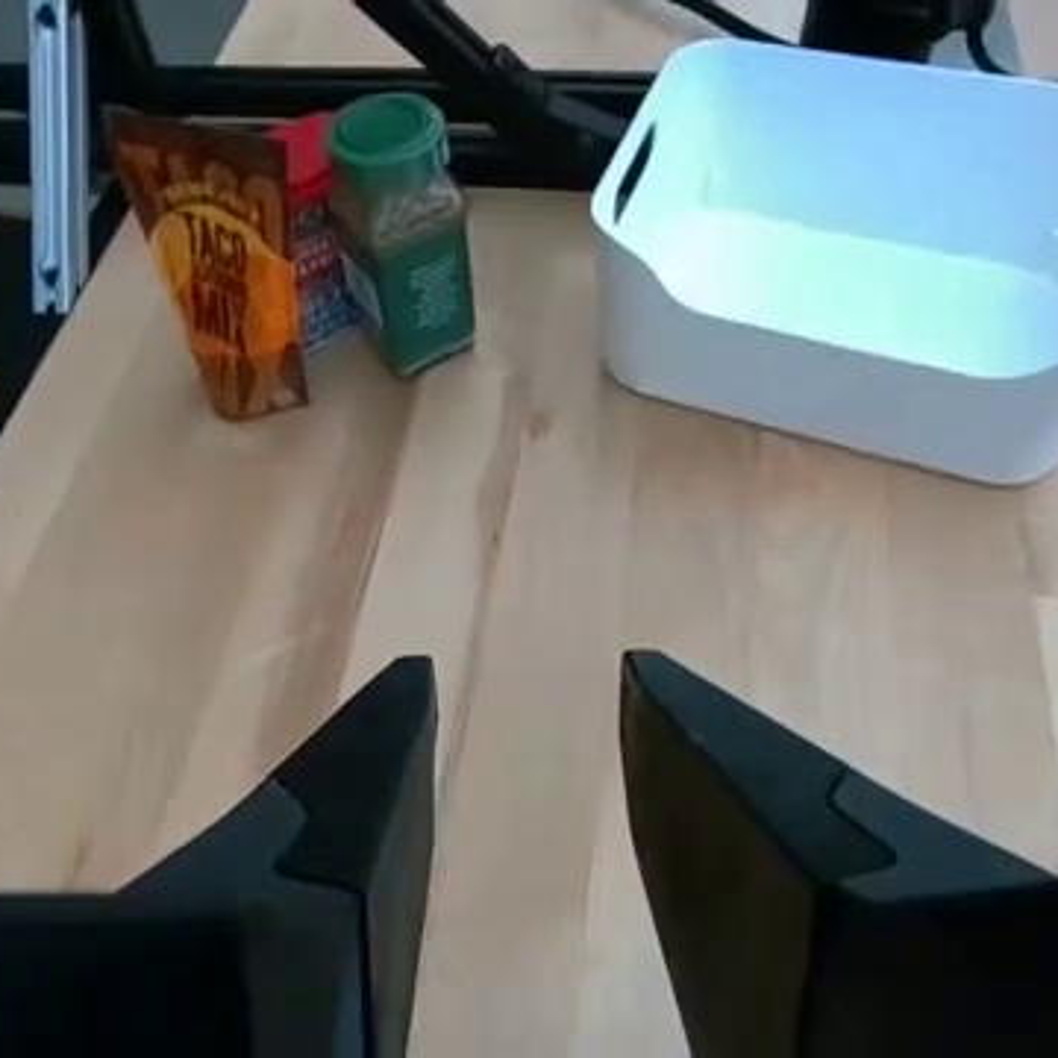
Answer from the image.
Prompt: How much is the width of the green-lidded jar?
Response: 0.046 m

Prompt: Please, the length of the green-lidded jar?
Response: 0.108 m

Prompt: How distant is the brown-orange packet seen at (224, 268) from the red container seen at (324, 260)?
Response: 0.052 m

